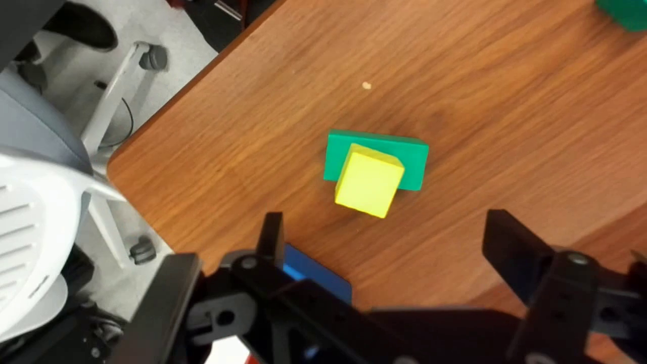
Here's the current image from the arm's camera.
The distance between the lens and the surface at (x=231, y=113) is 25.2 centimeters.
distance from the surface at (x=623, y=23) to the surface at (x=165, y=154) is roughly 29.4 centimeters
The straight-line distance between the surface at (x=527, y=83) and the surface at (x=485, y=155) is 5.0 centimeters.
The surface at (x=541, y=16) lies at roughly 22.0 centimeters from the camera.
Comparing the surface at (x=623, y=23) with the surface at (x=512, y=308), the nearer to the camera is the surface at (x=623, y=23).
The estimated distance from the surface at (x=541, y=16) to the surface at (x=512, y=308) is 19.6 centimeters.
